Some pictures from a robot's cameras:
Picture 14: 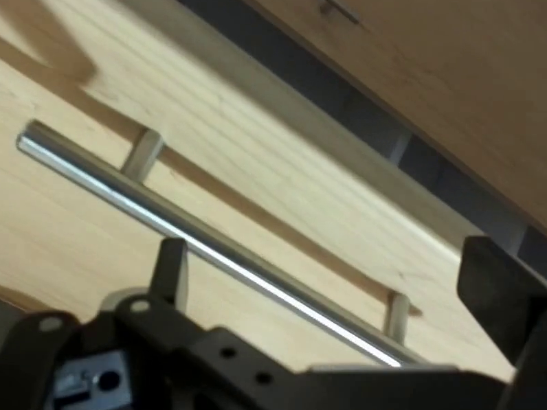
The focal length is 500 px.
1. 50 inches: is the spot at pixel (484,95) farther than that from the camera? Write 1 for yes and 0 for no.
0
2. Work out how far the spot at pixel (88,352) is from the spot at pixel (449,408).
approx 2.9 inches
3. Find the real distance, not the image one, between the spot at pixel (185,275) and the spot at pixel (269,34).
Close to 19.1 inches.
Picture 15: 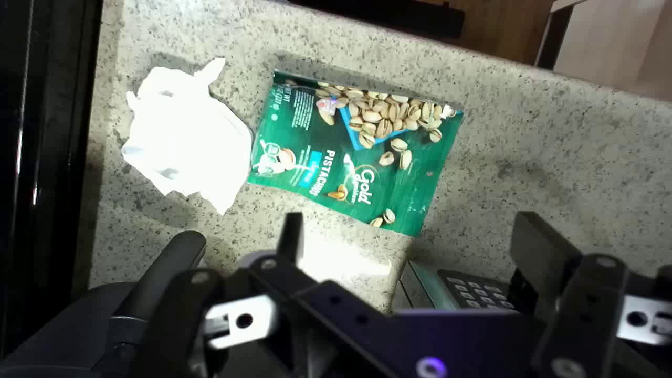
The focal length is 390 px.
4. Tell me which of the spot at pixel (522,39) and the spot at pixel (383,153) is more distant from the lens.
It would be the spot at pixel (522,39).
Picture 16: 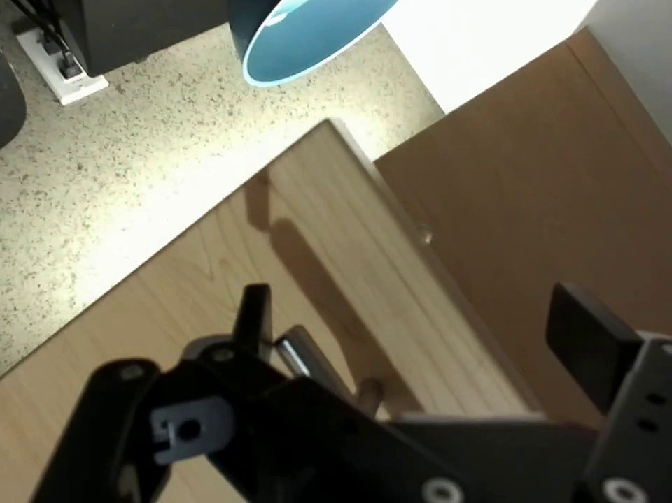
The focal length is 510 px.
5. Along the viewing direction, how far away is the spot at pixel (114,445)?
3.4 inches.
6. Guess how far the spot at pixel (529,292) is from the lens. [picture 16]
20.0 inches from the camera.
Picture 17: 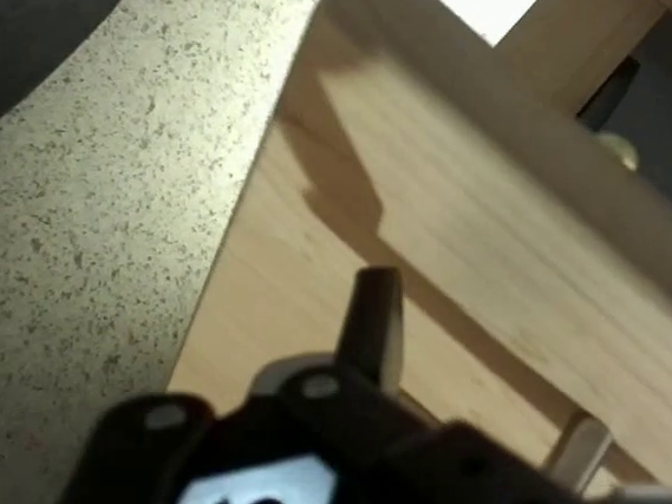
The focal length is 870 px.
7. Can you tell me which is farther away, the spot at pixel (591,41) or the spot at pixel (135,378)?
The spot at pixel (135,378) is further.
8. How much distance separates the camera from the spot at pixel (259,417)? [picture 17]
Roughly 4.7 inches.
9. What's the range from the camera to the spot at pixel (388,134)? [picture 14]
Its depth is about 25.0 inches.
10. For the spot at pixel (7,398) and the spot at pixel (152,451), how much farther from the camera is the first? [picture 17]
Roughly 25.5 inches.
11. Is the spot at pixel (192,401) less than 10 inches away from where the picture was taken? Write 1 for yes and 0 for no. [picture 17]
1
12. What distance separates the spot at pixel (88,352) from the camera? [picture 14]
Roughly 4.2 inches.
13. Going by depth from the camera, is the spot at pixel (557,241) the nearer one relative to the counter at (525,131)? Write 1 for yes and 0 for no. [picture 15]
1
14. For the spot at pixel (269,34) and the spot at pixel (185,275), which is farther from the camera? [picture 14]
I think the spot at pixel (269,34).
